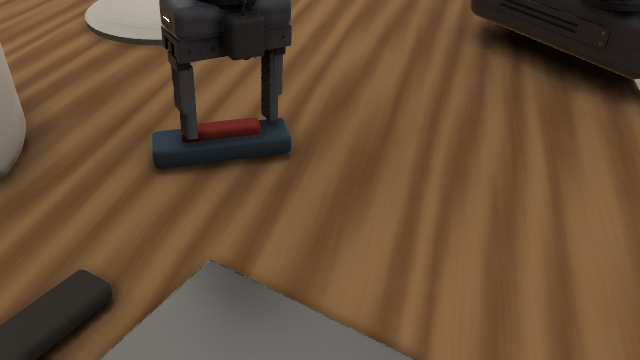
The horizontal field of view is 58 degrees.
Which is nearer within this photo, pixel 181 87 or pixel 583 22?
pixel 181 87

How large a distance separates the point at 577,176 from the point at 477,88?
0.20m

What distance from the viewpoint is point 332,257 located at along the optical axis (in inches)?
18.56

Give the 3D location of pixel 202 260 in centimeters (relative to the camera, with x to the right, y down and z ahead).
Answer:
(-9.6, 6.6, 46.7)

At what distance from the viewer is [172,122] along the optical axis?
2.141ft

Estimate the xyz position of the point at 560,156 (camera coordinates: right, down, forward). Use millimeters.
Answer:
(252, -25, 600)

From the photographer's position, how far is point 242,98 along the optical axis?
703mm

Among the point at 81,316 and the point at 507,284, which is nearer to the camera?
the point at 81,316

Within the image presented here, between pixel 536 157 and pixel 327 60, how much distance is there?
0.33 meters

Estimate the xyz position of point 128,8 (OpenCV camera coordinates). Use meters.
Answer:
(-0.308, -0.276, 0.921)

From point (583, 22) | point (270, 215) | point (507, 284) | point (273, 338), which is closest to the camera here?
point (273, 338)

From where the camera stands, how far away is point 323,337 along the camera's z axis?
0.39 meters

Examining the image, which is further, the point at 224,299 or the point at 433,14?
the point at 433,14

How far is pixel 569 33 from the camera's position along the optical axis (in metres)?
0.72

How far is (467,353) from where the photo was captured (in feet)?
1.29

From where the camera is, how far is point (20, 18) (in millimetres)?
927

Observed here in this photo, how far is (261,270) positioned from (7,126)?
303 mm

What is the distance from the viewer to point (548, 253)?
477 millimetres

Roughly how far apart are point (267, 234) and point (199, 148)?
0.434ft

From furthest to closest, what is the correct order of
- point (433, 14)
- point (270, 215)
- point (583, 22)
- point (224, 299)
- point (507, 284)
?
point (433, 14) > point (583, 22) > point (270, 215) > point (507, 284) > point (224, 299)

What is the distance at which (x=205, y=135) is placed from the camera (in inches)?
22.67

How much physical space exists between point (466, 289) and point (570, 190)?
0.600 feet

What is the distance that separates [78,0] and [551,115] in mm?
804
